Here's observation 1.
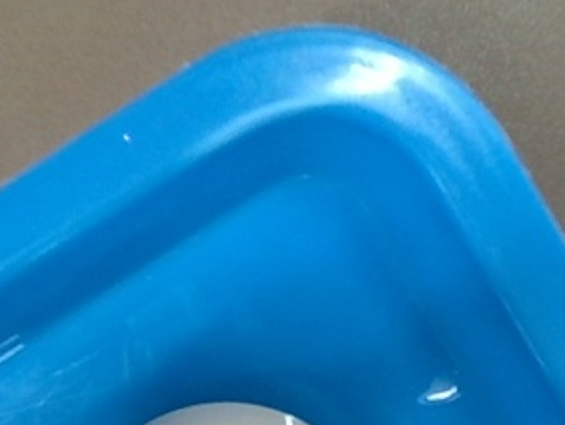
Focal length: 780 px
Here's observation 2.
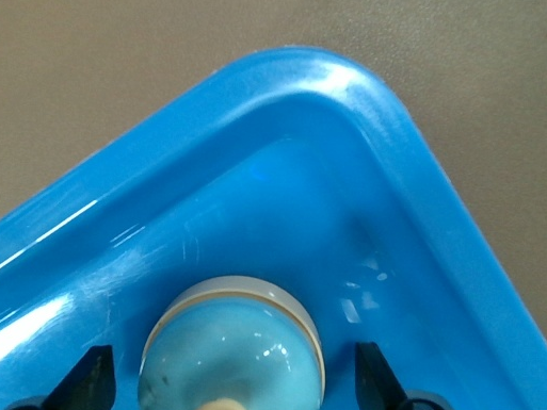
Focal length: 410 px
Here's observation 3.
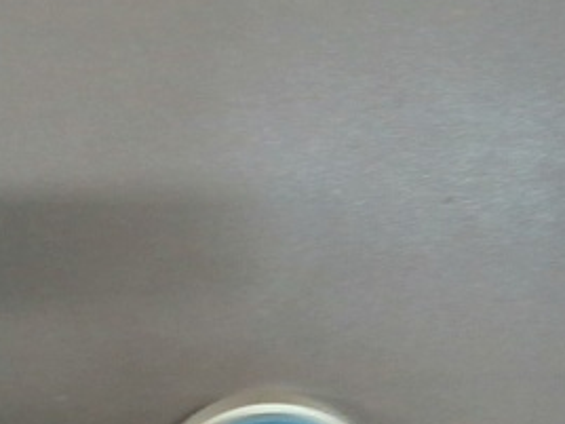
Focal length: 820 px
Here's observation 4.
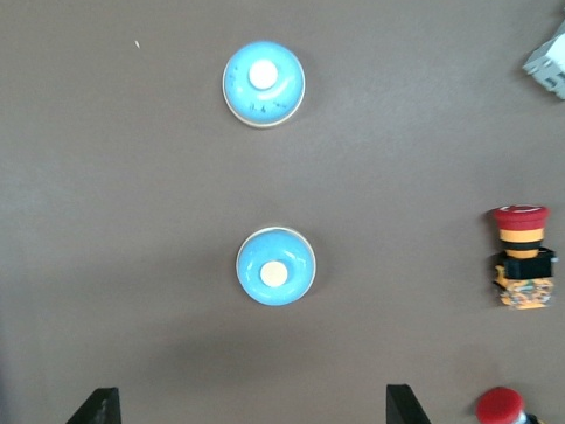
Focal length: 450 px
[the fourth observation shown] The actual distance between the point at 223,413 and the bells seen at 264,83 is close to 273 mm.
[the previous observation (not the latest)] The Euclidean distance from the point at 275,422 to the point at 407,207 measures 65 mm.
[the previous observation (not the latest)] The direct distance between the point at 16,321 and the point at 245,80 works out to 87 mm.
